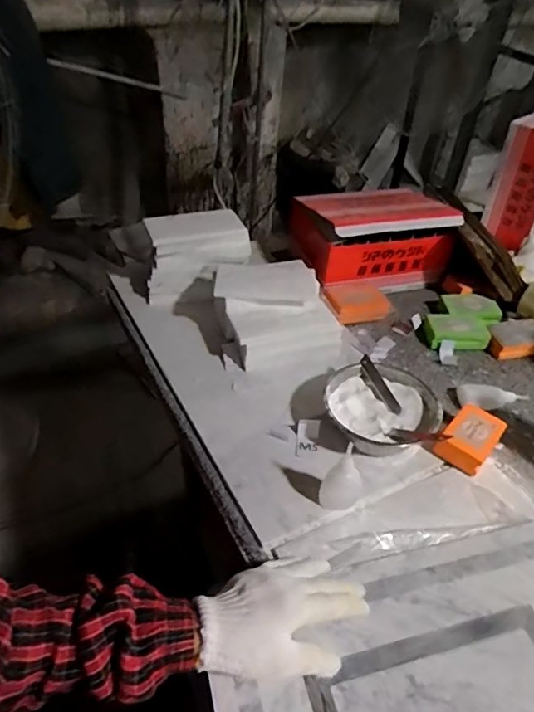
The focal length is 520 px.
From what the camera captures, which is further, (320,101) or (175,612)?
(320,101)

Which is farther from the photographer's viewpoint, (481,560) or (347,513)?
(347,513)

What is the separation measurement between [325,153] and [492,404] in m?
1.749

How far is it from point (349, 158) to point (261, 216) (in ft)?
1.465

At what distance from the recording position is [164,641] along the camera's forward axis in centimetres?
39.2

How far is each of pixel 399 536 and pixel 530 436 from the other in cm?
27.4

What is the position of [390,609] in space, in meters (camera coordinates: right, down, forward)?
(0.120, 0.247, 0.490)

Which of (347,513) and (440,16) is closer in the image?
(347,513)

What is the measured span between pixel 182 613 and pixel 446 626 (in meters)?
0.254

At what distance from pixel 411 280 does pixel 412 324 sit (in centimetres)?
12.2

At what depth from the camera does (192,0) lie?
1.589 meters

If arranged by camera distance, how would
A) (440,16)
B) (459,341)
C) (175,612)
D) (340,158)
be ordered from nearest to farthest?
(175,612), (459,341), (440,16), (340,158)

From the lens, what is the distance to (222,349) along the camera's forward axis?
787mm

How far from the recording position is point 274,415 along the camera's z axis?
2.258 feet

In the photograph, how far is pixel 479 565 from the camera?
1.728 feet

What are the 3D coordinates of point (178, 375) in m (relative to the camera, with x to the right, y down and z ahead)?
(-0.131, 0.030, 0.775)

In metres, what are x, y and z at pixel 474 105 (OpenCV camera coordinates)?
(0.942, -1.130, 2.410)

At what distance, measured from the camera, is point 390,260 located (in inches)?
35.04

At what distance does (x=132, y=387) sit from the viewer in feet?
6.541

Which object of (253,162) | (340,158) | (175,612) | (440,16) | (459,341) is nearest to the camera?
(175,612)

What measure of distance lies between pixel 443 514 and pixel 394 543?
2.97 inches

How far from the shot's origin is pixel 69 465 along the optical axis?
1670 mm

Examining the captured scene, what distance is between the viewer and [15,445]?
1677mm
